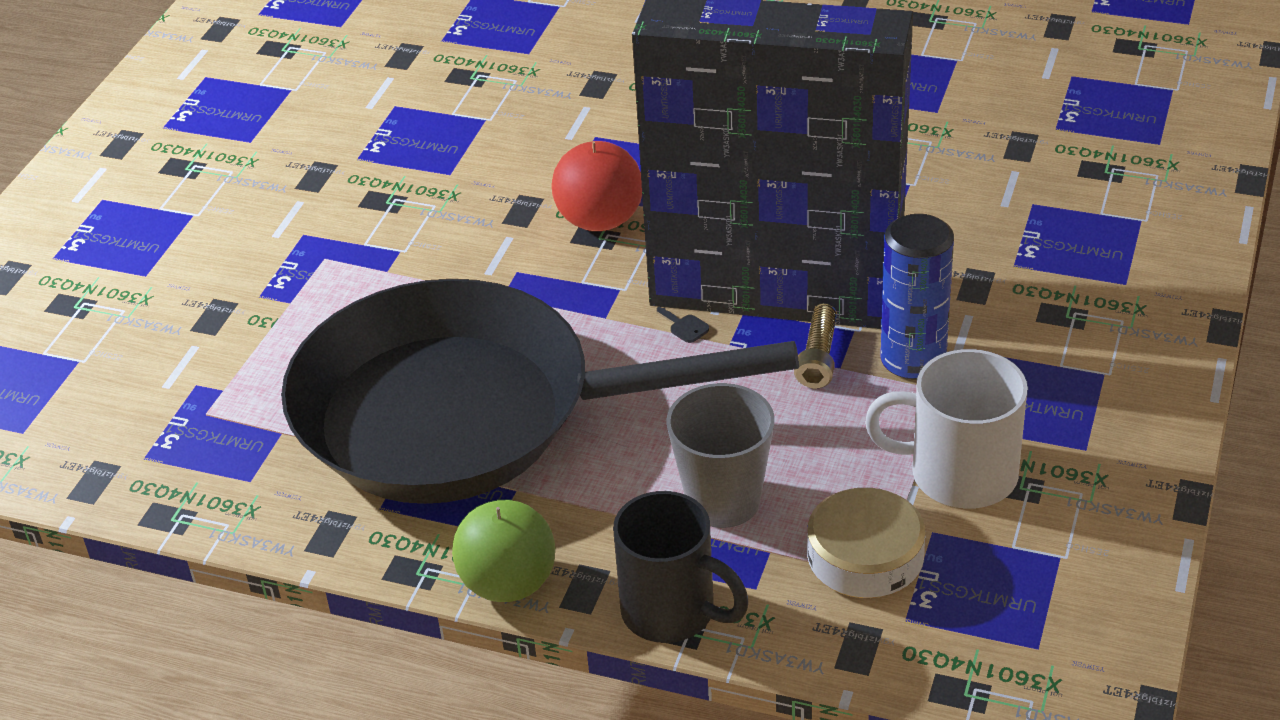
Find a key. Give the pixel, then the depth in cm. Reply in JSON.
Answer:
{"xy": [685, 326], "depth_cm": 169.3}

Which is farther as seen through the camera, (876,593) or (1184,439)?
(1184,439)

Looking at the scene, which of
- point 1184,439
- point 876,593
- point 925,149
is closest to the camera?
point 876,593

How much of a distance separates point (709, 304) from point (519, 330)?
16.2 cm

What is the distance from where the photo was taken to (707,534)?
1.406m

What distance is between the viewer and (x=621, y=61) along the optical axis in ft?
6.560

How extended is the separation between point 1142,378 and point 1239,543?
1097 millimetres

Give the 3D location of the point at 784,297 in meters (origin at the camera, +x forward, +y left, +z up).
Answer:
(1.683, -0.120, 0.052)

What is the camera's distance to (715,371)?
1.570 m

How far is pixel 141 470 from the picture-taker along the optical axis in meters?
1.606

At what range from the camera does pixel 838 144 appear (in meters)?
1.568

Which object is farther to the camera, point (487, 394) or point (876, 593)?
point (487, 394)

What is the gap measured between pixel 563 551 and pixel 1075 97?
72.6 centimetres

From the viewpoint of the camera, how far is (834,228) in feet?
5.326

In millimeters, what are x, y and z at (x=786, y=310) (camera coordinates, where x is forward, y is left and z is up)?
(1692, -122, 41)

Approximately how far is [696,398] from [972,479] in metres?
0.213

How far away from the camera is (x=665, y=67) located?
155.4cm

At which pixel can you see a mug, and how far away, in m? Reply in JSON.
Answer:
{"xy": [956, 445], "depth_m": 1.486}

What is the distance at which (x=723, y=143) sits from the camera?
159.1cm
